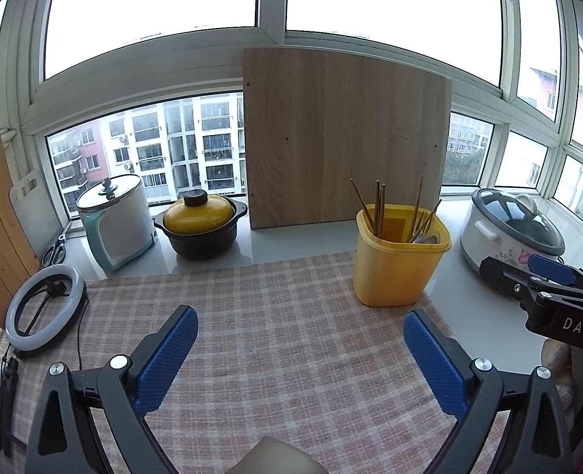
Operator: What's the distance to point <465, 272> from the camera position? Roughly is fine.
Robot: Approximately 0.47 m
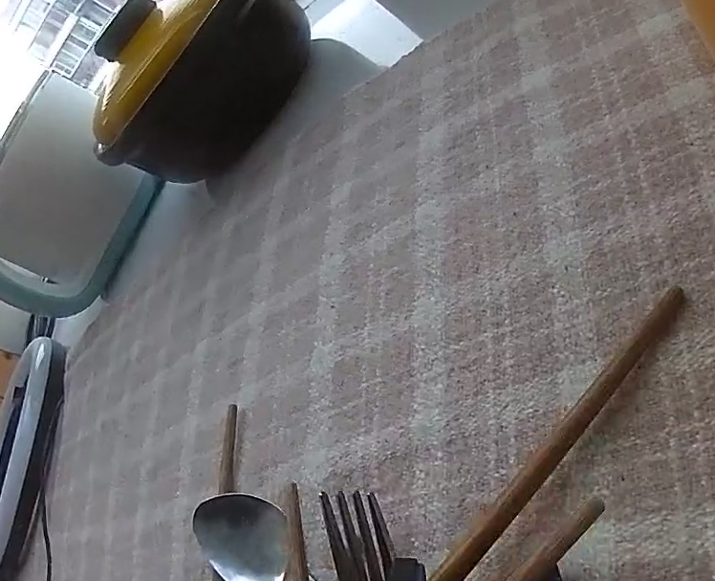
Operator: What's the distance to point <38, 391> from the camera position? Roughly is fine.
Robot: Approximately 0.47 m
